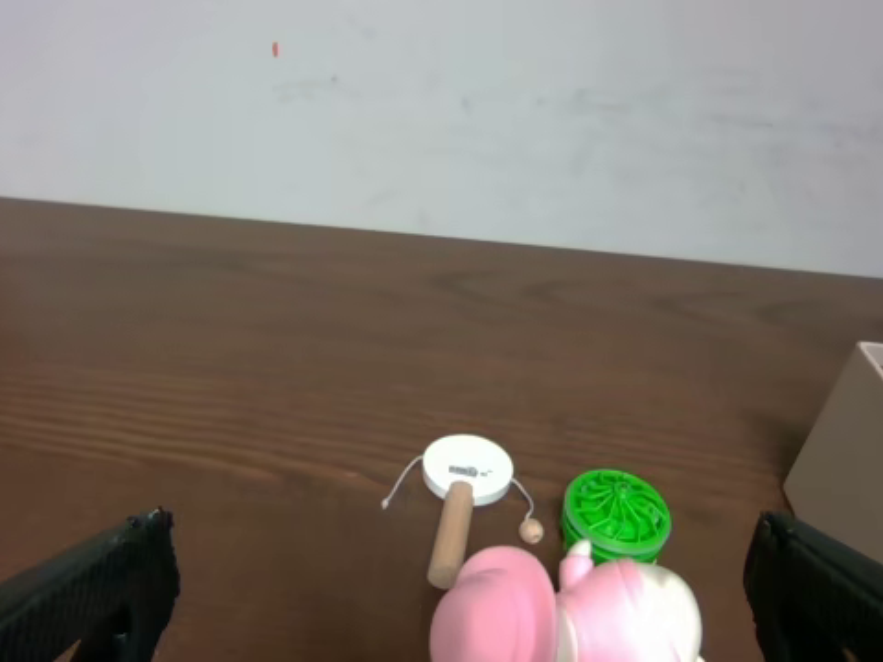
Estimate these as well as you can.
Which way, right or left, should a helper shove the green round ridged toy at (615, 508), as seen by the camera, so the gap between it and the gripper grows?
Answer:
right
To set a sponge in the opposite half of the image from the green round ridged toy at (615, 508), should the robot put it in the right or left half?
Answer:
left
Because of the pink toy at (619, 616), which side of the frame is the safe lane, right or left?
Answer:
left
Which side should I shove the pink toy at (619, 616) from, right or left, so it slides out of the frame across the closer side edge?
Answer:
left
